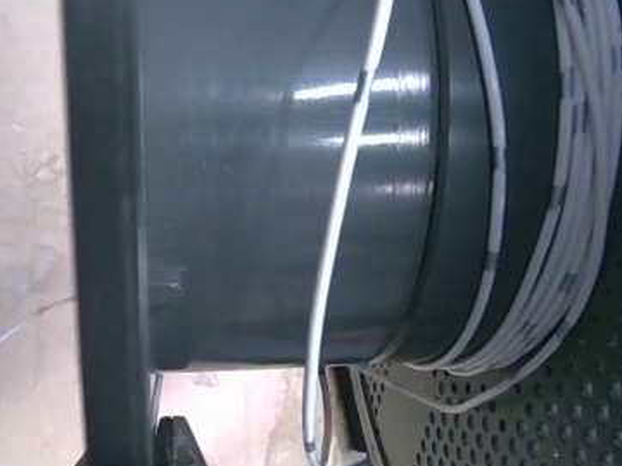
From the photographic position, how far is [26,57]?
0.394 metres

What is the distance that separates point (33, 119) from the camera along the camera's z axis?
0.390 metres

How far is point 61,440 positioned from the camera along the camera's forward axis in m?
0.371

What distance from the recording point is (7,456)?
337mm

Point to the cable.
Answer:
[339,209]
